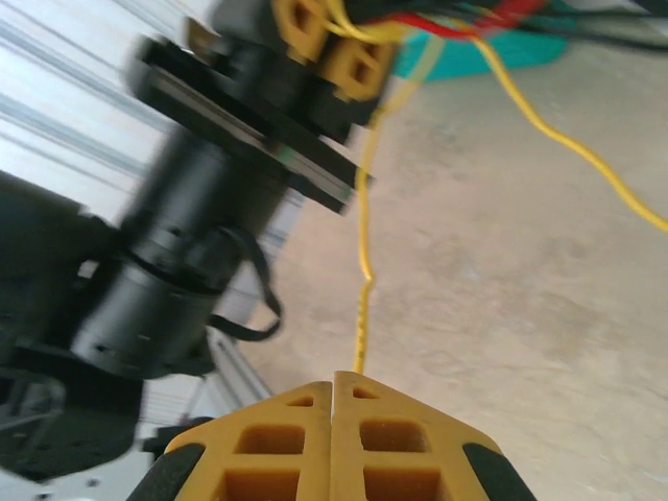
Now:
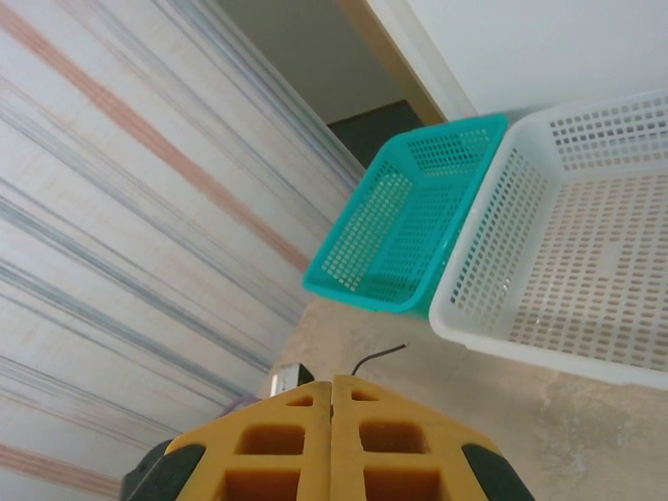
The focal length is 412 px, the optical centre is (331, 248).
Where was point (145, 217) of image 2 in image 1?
out of view
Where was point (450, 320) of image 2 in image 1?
out of view
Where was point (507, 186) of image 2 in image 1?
out of view
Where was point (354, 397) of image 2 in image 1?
on the gripper
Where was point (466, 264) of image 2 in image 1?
out of view
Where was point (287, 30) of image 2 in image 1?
out of view
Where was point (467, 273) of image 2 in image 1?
out of view
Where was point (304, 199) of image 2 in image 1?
out of view
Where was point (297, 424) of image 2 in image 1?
on the gripper
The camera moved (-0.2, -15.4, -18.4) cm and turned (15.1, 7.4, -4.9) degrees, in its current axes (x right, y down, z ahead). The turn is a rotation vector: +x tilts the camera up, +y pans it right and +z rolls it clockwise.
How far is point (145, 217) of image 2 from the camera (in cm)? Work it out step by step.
Same point in image 1: out of view, so can't triangulate
Depth ~ 71.1 cm
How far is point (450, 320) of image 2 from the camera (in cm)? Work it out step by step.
Same point in image 1: out of view, so can't triangulate
Depth ~ 47.2 cm
